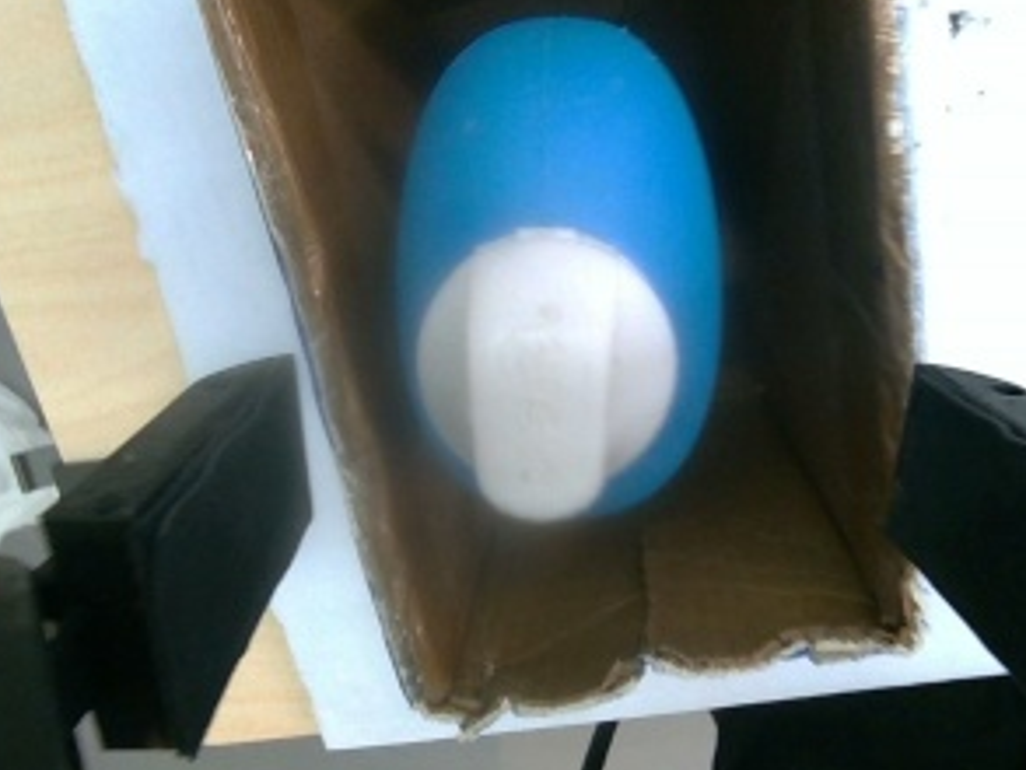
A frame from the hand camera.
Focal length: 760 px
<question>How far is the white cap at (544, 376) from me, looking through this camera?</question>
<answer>87 millimeters, roughly.</answer>
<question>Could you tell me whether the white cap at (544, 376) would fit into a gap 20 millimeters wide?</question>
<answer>no</answer>
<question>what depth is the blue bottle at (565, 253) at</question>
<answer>The camera is 90 millimeters from the blue bottle at (565, 253).</answer>
